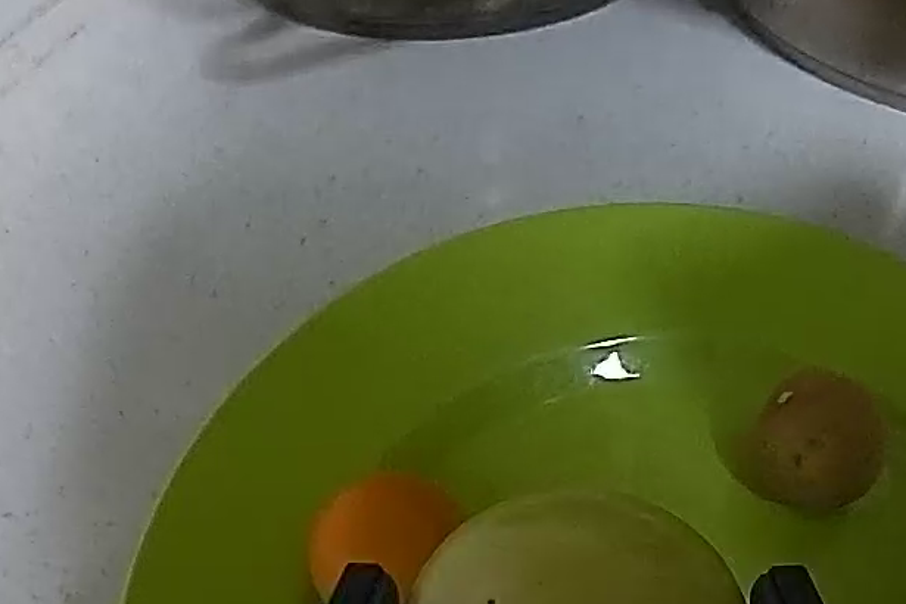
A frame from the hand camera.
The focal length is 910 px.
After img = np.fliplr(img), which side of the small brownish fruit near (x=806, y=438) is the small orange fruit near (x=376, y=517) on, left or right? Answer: right
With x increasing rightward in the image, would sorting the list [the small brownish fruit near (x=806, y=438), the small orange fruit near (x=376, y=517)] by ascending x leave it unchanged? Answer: no
